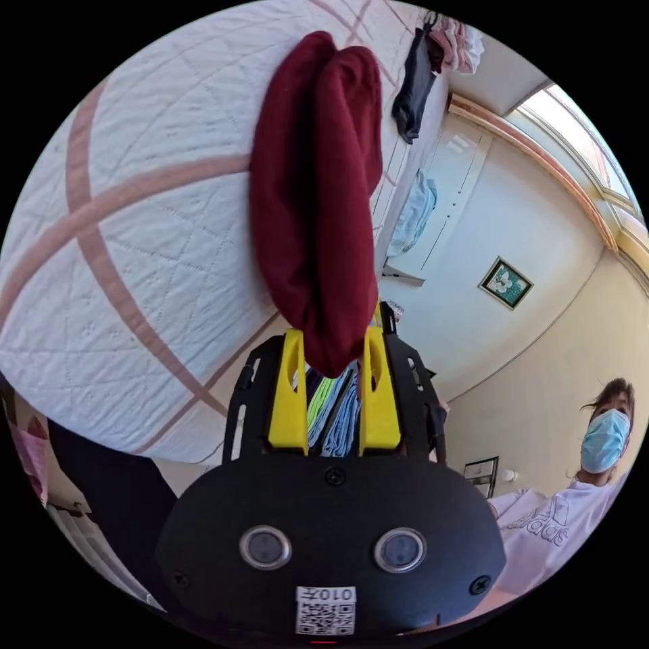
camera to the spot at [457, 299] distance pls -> 2.61 m
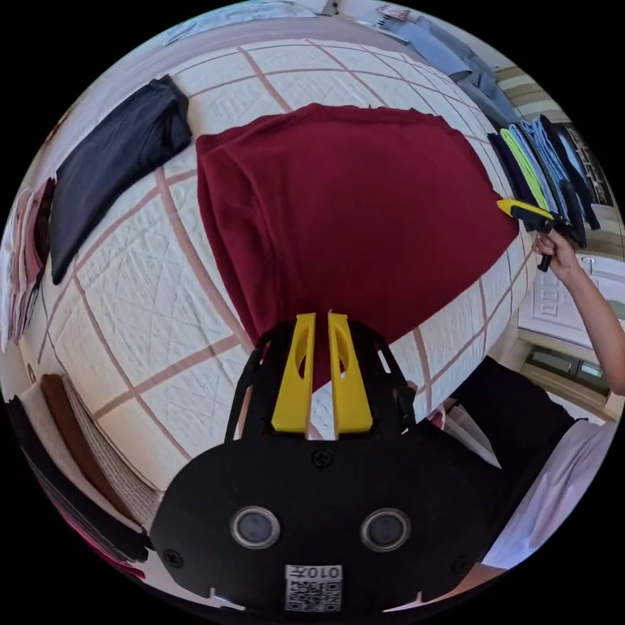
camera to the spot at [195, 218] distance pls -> 0.13 m
